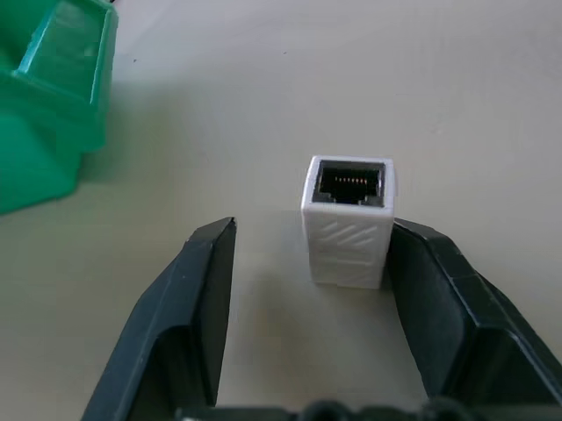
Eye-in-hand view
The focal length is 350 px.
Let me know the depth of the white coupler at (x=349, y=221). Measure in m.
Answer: roughly 0.080 meters
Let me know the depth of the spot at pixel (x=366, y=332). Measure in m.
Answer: roughly 0.089 meters
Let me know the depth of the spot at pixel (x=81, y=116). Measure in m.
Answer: roughly 0.112 meters
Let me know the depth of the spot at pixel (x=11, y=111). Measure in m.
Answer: roughly 0.101 meters
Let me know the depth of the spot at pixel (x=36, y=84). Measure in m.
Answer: roughly 0.100 meters
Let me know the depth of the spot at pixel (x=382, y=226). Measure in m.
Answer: roughly 0.078 meters
